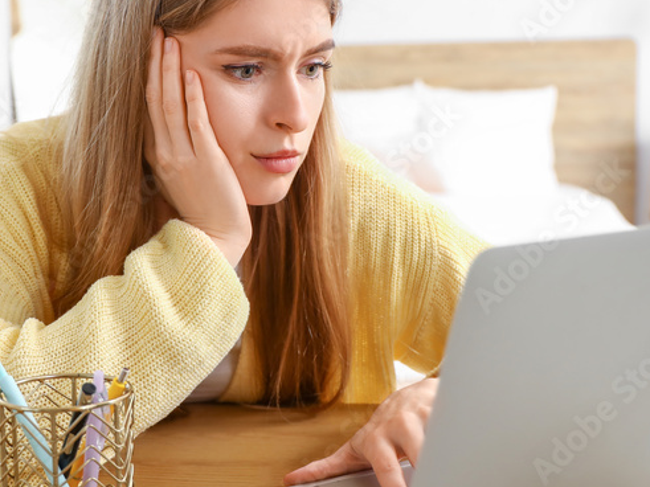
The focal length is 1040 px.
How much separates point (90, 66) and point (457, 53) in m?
2.90

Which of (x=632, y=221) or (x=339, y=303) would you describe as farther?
(x=632, y=221)

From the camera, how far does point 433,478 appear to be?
1.64 feet

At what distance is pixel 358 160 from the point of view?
1258 mm

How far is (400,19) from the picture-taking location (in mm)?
3916

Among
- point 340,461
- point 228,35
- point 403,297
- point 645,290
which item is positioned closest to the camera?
point 645,290

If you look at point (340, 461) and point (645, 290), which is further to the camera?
point (340, 461)

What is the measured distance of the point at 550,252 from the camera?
0.49 metres

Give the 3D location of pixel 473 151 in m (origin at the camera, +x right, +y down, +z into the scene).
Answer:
(0.49, -0.31, 3.53)

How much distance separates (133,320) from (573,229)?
2437 mm

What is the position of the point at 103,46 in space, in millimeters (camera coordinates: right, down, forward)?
(-238, -212, 1098)

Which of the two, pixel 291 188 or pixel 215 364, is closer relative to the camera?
pixel 215 364

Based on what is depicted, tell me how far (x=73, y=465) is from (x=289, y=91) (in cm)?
48

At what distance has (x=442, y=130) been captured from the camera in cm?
362

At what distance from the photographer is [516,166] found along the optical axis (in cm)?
356

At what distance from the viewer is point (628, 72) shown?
3.86m

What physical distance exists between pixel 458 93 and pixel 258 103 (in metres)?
2.83

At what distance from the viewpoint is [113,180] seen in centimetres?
107

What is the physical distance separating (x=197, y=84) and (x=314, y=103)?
12cm

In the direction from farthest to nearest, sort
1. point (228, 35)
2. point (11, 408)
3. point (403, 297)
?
point (403, 297) > point (228, 35) > point (11, 408)

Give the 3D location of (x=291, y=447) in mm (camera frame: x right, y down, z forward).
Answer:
(-29, 174, 885)

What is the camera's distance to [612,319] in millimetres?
526

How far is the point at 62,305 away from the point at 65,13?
3.04m
